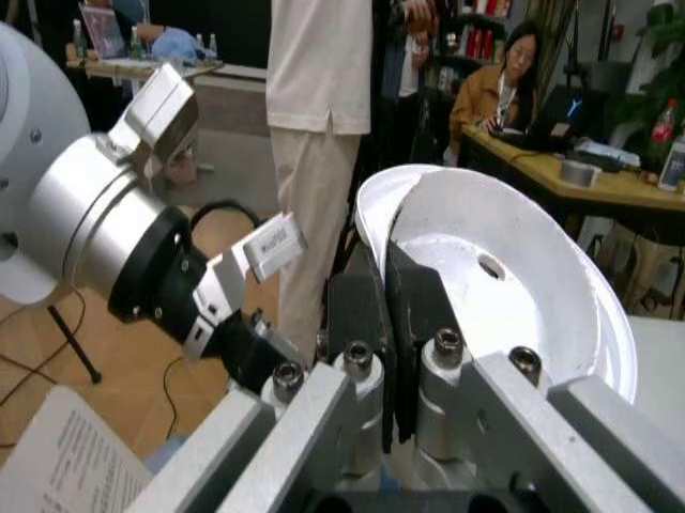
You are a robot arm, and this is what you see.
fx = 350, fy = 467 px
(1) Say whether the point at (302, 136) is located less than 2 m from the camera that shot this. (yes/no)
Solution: yes
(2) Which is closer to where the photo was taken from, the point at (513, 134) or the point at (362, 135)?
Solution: the point at (362, 135)
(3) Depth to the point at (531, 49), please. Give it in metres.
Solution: 1.87 m
